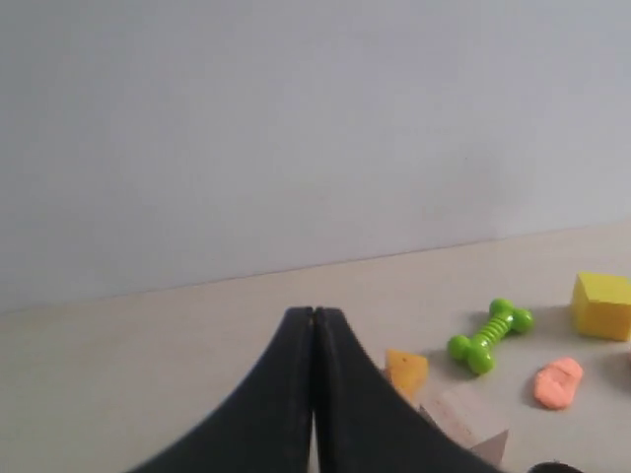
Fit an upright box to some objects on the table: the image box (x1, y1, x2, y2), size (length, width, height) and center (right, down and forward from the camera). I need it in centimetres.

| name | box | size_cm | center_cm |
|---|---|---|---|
| green dumbbell toy | [448, 299, 533, 374] | [11.8, 5.5, 2.9] | [22.5, 12.9, 63.3] |

